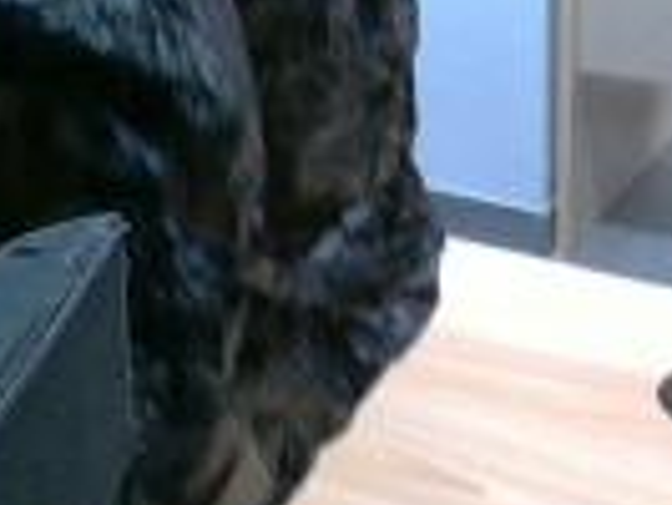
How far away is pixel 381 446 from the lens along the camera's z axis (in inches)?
18.42

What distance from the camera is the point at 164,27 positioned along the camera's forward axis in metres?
0.14

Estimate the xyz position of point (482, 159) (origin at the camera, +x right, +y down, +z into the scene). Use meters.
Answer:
(0.245, -0.156, 1.815)

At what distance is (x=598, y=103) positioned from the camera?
5.812 ft

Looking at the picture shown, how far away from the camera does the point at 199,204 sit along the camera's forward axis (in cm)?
14.6

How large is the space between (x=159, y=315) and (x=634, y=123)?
189.3cm

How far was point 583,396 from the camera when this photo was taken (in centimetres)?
48.8

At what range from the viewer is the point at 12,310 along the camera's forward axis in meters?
0.08

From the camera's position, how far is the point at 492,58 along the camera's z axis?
1.71 m

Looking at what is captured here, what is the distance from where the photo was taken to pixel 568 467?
446mm

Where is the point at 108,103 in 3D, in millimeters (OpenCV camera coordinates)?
(-30, -20, 146)

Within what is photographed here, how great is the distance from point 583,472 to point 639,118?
160.6 centimetres

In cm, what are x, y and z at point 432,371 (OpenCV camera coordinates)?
(4.5, 5.5, 51.3)

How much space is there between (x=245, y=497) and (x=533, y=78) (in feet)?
5.20

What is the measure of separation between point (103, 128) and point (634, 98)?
187.1cm

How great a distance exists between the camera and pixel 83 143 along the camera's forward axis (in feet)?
0.47
